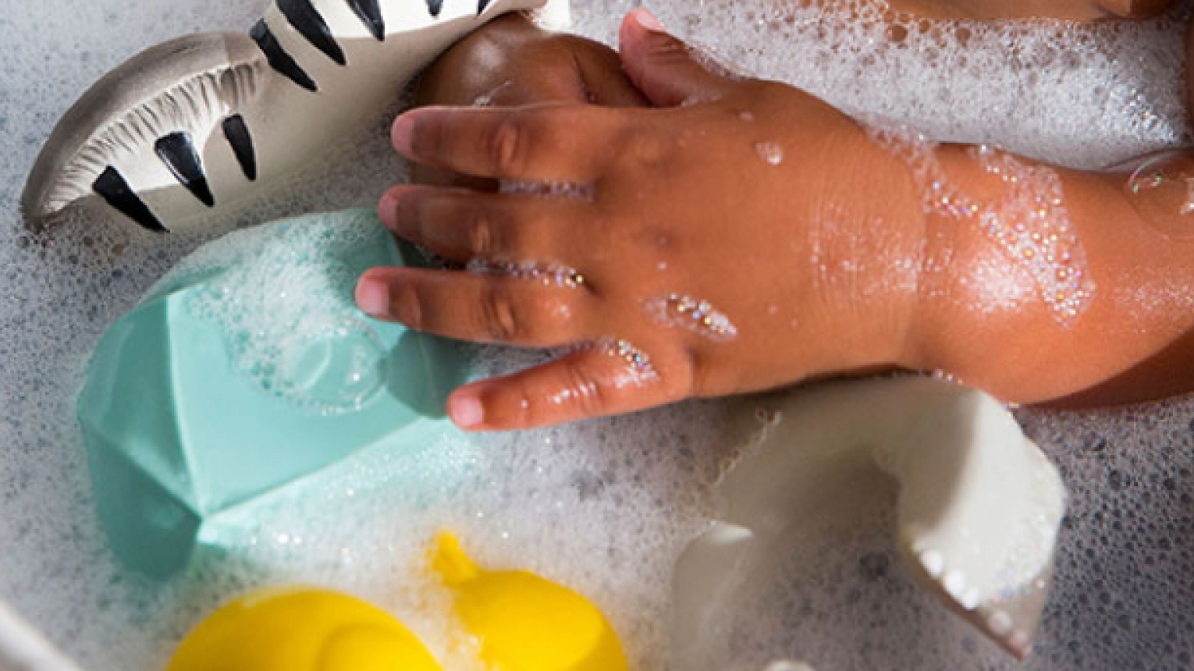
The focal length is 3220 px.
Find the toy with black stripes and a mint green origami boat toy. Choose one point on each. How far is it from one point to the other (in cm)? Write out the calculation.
Toy with black stripes: at (292, 66), depth ~ 62.1 cm
Mint green origami boat toy: at (253, 381), depth ~ 57.1 cm
Offset across the image ~ 5.6 cm
Depth offset = 62.1 - 57.1 = 5.0 cm
Distance = sqrt(offset across the image**2 + depth offset**2) = sqrt(5.6**2 + 5.0**2) = 7.5 cm
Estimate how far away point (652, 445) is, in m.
0.613
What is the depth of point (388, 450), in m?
0.579
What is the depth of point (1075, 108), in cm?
65.3
